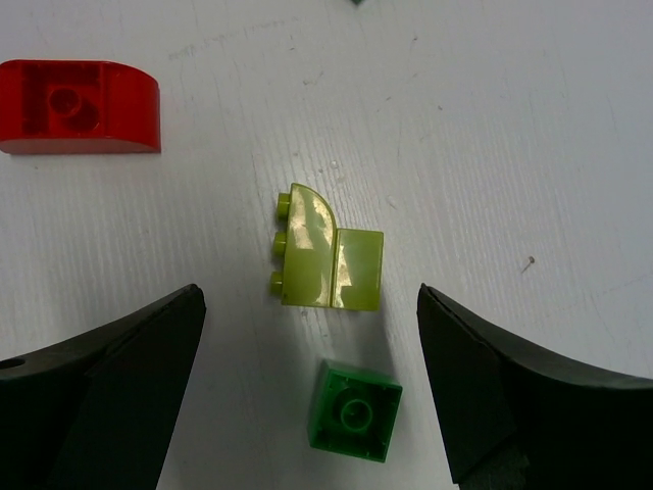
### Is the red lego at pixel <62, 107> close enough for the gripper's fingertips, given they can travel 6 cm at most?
No

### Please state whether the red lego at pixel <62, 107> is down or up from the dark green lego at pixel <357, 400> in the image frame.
Up

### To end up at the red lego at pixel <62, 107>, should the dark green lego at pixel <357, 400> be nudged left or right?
Left

